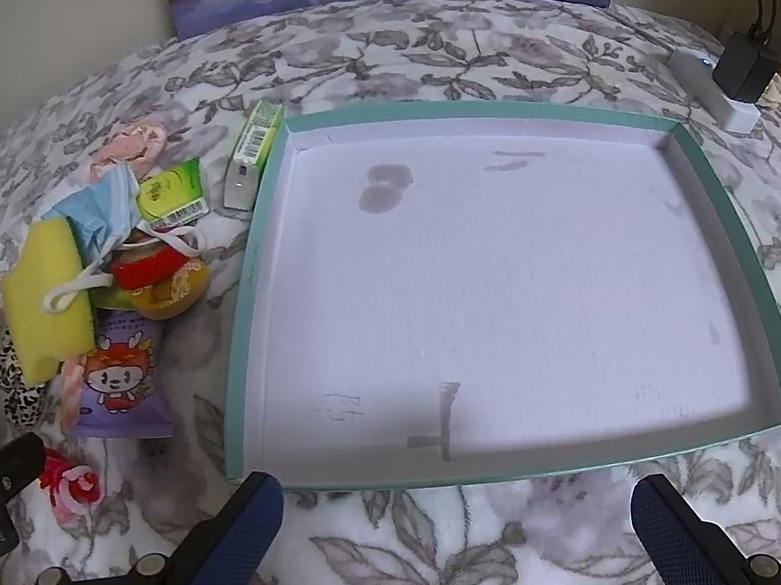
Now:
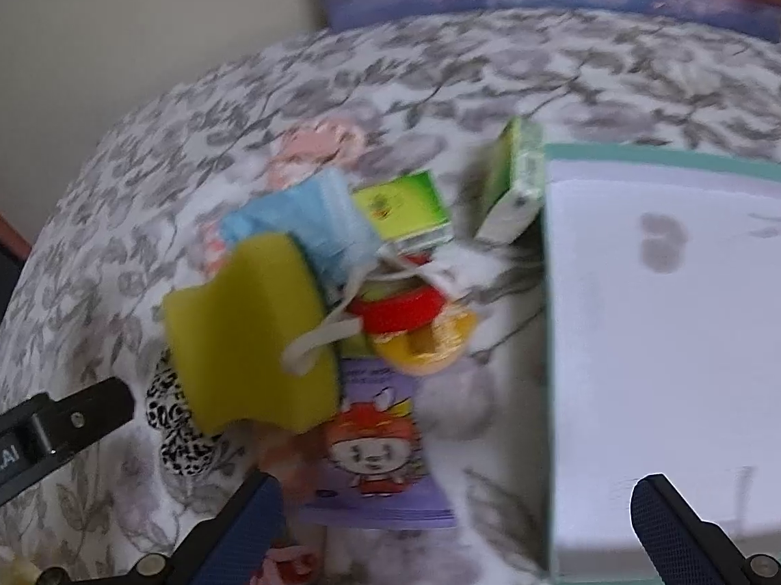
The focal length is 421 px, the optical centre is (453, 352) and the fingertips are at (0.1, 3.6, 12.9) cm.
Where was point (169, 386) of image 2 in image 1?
[8, 350]
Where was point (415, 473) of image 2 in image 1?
[144, 392]
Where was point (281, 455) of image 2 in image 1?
[71, 393]
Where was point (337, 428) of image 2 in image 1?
[96, 361]
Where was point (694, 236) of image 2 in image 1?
[420, 178]
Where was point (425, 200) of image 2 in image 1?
[188, 181]
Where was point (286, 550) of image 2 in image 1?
[75, 470]
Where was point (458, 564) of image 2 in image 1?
[189, 477]
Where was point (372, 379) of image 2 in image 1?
[130, 326]
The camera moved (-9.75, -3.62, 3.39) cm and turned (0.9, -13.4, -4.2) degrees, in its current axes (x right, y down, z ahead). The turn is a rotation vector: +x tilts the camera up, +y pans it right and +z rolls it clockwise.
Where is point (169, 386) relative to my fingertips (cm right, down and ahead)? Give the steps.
In image 1: (8, 350)
Lens distortion: too large to triangulate
Depth by eye ≈ 18.6 cm
Right of the camera ≈ -15.1 cm
Down from the camera ≈ 1.8 cm
From the fingertips = (right, down, depth) - fingertips = (-15.1, 1.8, 18.6) - (0.1, 3.6, 12.9) = (-15.2, -1.8, 5.7) cm
Would closing now pinch that exact spot? no
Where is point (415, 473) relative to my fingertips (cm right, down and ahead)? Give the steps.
In image 1: (144, 392)
Lens distortion: too large to triangulate
Depth by eye ≈ 16.6 cm
Right of the camera ≈ -1.6 cm
Down from the camera ≈ 4.9 cm
From the fingertips = (right, down, depth) - fingertips = (-1.6, 4.9, 16.6) - (0.1, 3.6, 12.9) = (-1.7, 1.3, 3.7) cm
Would closing now pinch that exact spot? no
